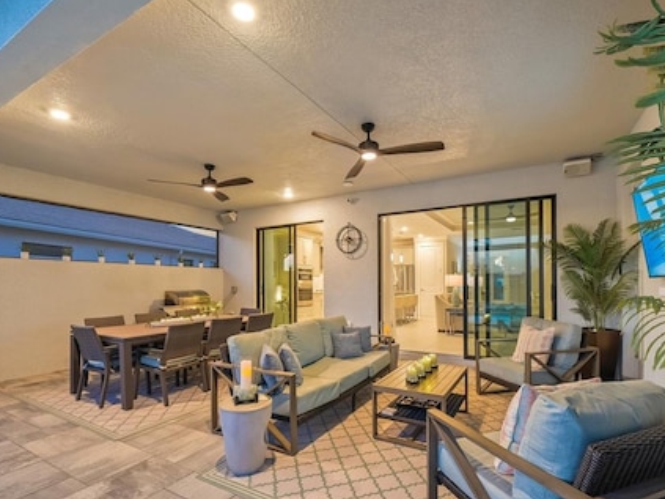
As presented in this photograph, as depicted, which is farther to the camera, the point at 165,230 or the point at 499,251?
the point at 165,230

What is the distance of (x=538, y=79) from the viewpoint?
295 centimetres

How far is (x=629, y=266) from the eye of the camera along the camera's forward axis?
444 cm

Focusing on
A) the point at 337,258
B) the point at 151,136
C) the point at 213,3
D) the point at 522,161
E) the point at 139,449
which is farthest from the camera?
the point at 337,258

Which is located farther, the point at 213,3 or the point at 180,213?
the point at 180,213

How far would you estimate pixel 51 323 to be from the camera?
5277mm

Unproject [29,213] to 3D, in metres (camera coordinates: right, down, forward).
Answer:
(-4.44, -0.49, 5.46)

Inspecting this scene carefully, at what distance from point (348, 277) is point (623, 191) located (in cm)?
408

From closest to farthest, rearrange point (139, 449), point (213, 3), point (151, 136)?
point (213, 3) < point (139, 449) < point (151, 136)

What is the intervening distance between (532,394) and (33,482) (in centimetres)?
313

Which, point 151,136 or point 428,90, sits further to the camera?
point 151,136

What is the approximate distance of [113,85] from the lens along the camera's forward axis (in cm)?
306

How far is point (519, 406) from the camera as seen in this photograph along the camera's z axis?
1561mm

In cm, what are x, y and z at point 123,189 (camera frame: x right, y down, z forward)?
(-352, -96, 629)

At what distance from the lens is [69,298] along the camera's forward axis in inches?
216

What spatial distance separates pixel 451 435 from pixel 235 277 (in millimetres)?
6867

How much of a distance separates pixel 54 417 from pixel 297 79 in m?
3.88

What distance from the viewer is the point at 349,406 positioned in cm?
369

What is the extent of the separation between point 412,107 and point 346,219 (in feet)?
10.9

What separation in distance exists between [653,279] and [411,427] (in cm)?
282

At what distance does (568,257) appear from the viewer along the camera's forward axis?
466 cm

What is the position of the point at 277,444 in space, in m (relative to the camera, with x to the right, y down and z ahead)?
(-0.44, 1.60, 2.79)

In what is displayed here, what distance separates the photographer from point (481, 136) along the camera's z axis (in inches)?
159
